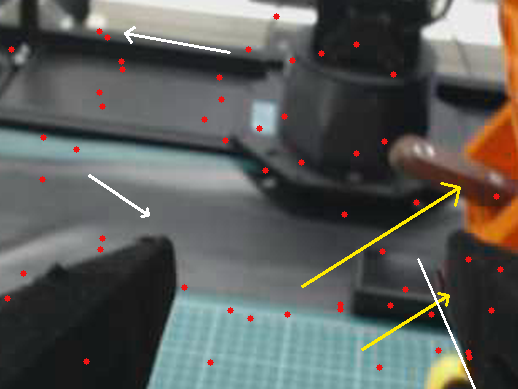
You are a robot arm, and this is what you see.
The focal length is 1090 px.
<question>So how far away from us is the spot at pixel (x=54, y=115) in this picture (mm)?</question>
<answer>897 mm</answer>
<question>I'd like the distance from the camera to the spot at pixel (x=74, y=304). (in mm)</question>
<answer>116 mm</answer>
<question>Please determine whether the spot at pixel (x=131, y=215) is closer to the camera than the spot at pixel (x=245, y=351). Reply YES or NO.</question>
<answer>NO</answer>
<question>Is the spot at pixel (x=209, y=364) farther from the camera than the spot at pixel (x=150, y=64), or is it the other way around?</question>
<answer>the spot at pixel (x=150, y=64)</answer>
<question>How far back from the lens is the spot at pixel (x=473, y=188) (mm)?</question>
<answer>585 mm</answer>
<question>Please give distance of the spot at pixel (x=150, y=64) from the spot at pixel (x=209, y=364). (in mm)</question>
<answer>411 mm</answer>
